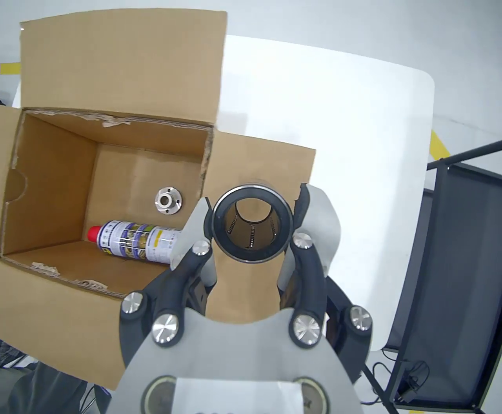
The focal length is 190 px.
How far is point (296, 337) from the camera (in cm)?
5.3
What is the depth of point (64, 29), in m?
0.21
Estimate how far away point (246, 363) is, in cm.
4.9
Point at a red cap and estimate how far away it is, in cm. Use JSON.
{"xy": [93, 232], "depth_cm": 33.8}
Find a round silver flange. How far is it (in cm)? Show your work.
Position in the image: (168, 198)
Edge pixels: (168, 186), (168, 214)
Span in pixels = 214 - 186 = 28 px
True span: about 5.6 cm
Distance from the camera = focal length * true span / span in pixels = 190 * 5.6 / 28 = 38.0 cm
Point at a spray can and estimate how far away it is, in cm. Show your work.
Position in the image: (124, 239)
Edge pixels: (130, 257), (135, 222)
Span in pixels = sqrt((135 - 130)^2 + (257 - 222)^2) = 35 px
True span: about 6.2 cm
Distance from the camera = focal length * true span / span in pixels = 190 * 6.2 / 35 = 33.7 cm
